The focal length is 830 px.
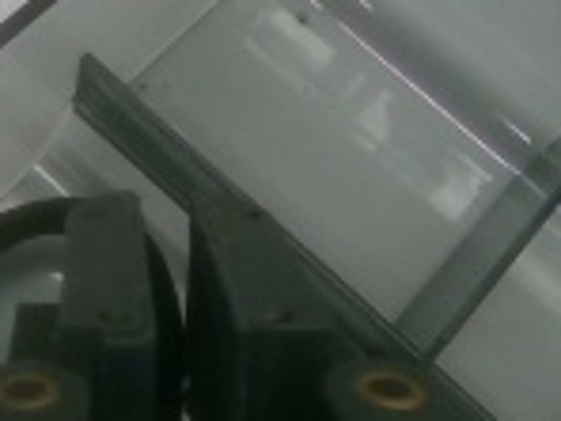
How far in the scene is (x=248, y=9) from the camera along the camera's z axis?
0.484 ft

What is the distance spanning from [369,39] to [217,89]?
0.097 ft

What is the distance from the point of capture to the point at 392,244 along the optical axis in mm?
141

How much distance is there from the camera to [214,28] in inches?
5.70

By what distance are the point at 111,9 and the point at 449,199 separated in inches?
2.69

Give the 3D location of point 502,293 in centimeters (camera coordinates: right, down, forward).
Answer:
(3.4, 1.3, 14.4)

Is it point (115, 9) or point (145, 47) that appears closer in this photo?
point (115, 9)

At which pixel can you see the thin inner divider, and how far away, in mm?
(506, 214), 143 mm

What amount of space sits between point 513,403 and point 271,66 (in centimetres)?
6.6

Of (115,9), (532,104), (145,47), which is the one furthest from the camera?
(532,104)

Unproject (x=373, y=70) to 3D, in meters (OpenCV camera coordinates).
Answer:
(0.015, -0.025, 0.151)

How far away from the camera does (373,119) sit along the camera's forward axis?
0.148 meters

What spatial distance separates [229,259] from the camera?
8.3 cm

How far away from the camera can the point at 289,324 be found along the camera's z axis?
7.3 centimetres

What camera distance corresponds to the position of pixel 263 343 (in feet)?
0.237

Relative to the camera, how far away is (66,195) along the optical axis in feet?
0.397
